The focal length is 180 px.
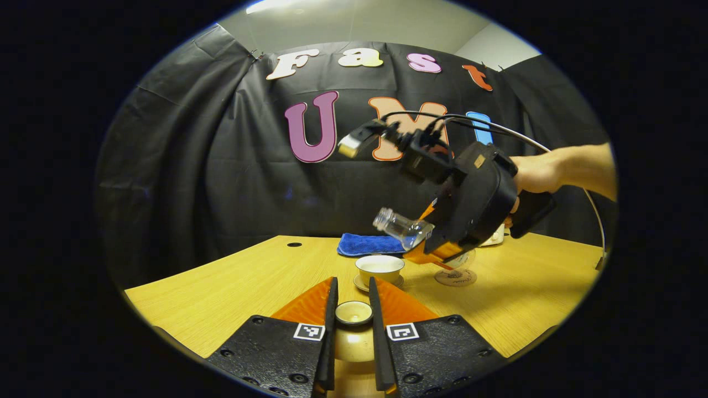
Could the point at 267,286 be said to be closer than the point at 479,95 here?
Yes

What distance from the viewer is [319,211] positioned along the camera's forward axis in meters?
0.687

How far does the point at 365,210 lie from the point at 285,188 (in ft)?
1.125

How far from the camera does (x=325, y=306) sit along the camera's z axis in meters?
0.093

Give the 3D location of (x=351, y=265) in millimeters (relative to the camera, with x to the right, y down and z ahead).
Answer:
(-7, 166, 397)

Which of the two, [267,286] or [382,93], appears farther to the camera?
[382,93]

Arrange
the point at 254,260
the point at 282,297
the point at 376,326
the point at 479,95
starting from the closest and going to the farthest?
the point at 376,326
the point at 282,297
the point at 254,260
the point at 479,95

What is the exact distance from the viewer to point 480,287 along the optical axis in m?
0.227

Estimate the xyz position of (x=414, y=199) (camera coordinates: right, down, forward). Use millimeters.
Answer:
(228, -20, 651)

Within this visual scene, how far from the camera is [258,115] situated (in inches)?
25.27

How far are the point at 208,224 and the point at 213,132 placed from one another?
18.42 inches

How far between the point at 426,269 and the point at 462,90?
2.993 ft

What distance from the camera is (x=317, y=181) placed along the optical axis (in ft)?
2.208

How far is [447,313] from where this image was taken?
0.180 meters

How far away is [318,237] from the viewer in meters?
0.675

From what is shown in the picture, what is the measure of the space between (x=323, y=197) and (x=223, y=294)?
1.736ft

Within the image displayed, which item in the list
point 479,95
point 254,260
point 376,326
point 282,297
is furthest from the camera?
point 479,95

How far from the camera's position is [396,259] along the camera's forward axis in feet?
0.991

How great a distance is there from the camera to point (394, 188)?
0.652 metres

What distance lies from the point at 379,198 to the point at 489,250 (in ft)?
1.458

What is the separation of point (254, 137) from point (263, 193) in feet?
0.976

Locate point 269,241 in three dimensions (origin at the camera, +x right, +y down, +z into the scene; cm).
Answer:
(-32.6, 16.4, 60.6)

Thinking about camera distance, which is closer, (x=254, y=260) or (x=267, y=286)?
(x=267, y=286)
